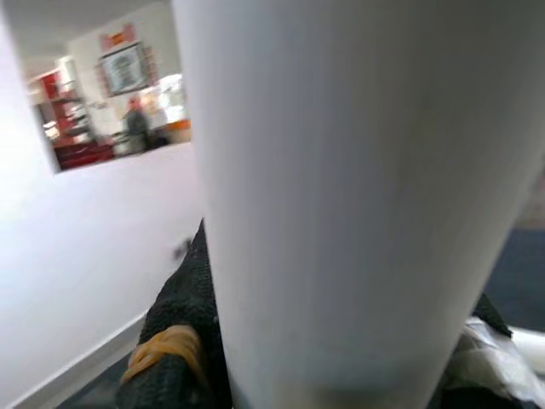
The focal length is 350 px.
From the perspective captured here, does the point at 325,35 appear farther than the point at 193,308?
No

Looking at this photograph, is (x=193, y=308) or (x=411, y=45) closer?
(x=411, y=45)

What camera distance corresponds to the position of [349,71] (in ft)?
0.15

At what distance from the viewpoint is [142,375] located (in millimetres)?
63

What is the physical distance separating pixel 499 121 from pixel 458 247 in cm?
1.9

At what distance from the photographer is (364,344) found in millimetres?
59

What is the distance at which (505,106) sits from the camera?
48mm

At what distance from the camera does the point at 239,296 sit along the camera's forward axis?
62mm

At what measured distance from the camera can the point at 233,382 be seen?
6.9 centimetres

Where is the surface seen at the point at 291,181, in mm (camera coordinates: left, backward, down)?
(-3, -52, -3)

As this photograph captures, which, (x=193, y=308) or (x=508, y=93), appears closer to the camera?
(x=508, y=93)

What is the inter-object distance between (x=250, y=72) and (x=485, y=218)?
0.04m

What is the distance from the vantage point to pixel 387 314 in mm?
56

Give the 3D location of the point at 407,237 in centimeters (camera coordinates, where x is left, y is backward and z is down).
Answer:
(-2.0, -5.2, 0.5)

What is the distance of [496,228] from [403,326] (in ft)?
0.07

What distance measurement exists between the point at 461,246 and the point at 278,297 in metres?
0.03

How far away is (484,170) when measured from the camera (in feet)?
0.16

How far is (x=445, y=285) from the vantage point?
5.5cm

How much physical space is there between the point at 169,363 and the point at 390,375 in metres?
0.04

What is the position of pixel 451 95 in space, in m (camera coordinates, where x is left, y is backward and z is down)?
(-0.024, -0.046, -0.014)

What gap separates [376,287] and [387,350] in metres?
0.01
